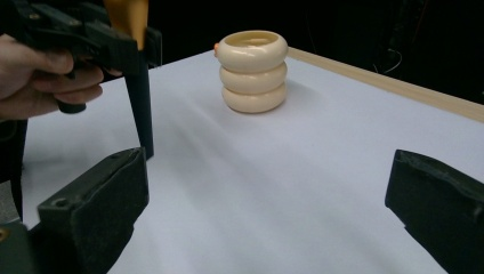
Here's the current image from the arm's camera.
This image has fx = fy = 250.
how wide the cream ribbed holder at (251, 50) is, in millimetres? About 97 mm.
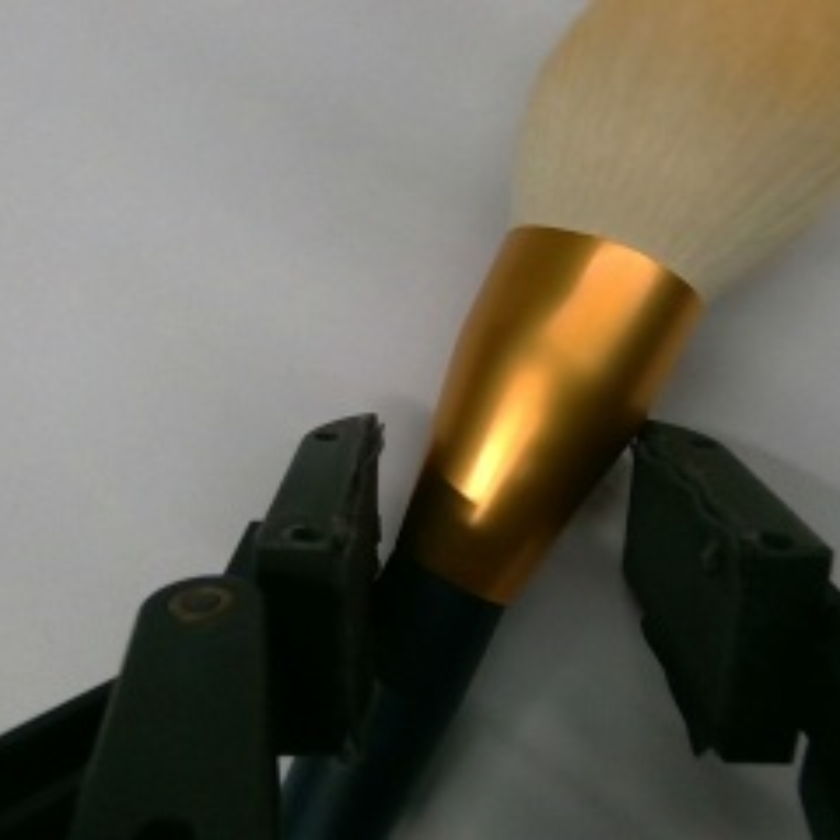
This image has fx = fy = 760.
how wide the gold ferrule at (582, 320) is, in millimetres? About 21 mm.
